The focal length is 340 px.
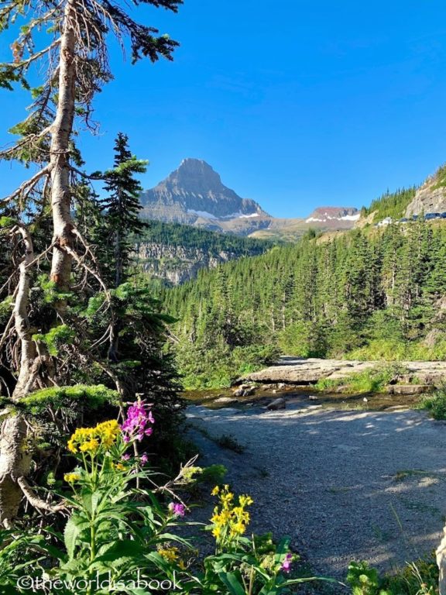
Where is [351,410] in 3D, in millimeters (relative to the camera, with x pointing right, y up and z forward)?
(6638, -5876, 17766)

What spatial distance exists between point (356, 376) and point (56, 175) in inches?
927

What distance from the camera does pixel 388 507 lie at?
7.04 m

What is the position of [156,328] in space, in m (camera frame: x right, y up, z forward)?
(-0.80, -0.37, 4.14)

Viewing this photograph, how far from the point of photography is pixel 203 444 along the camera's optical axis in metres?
10.4

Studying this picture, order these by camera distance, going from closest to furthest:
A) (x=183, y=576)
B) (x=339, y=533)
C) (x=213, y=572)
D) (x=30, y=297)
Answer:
(x=213, y=572), (x=183, y=576), (x=30, y=297), (x=339, y=533)

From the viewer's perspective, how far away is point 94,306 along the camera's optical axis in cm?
383

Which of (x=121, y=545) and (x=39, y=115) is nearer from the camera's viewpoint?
(x=121, y=545)

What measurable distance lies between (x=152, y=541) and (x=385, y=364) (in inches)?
998

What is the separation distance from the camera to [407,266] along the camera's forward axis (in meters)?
49.1

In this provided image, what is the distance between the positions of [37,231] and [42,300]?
162 cm

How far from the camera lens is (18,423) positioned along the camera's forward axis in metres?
3.33

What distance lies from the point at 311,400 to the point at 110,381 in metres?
17.0

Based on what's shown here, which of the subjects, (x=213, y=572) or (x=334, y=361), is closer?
(x=213, y=572)

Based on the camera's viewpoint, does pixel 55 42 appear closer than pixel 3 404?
No

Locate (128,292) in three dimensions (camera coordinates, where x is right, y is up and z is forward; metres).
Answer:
(-1.05, 0.06, 3.81)

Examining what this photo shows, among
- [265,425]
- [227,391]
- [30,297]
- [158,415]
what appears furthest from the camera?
[227,391]

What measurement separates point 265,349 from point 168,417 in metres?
26.3

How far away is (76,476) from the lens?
1.91 meters

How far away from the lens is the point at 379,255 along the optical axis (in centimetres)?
5956

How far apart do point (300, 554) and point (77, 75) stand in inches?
308

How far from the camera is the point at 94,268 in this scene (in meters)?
4.52

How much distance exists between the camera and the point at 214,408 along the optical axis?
70.1 feet
